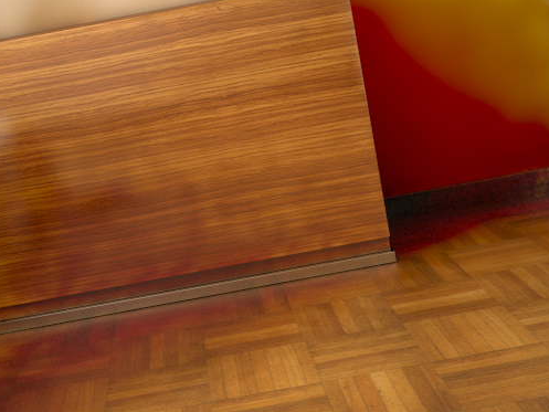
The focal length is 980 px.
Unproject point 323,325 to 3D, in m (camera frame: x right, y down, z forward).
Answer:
(0.13, 0.32, 2.74)

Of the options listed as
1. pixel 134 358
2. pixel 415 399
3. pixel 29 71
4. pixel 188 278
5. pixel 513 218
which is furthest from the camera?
pixel 513 218

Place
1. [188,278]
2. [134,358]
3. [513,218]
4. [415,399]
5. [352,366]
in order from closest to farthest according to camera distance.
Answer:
[415,399], [352,366], [134,358], [188,278], [513,218]

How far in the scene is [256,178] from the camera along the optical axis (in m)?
3.04

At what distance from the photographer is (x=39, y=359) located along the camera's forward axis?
2807 millimetres

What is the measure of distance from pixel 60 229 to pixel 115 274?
22 cm

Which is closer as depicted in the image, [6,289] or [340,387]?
[340,387]

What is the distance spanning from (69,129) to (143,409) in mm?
947

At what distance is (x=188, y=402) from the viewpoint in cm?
239

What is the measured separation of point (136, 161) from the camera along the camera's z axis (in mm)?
2983

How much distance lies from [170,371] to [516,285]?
97cm

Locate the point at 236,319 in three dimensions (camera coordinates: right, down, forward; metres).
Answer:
(-0.11, 0.32, 2.88)

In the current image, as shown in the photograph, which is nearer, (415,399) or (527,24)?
(415,399)

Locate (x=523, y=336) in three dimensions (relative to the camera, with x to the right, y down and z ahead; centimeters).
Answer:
(58, 30, 248)

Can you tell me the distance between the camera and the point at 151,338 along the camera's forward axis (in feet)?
9.30

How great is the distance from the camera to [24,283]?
303 centimetres

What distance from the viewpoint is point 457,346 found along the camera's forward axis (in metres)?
2.47

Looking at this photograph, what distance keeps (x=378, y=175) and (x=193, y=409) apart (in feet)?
3.45

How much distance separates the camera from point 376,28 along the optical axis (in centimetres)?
342

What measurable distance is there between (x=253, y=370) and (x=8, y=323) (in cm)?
95

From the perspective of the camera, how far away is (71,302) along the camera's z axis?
309 cm

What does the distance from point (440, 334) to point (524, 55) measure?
4.40 ft

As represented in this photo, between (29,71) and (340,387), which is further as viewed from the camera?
(29,71)
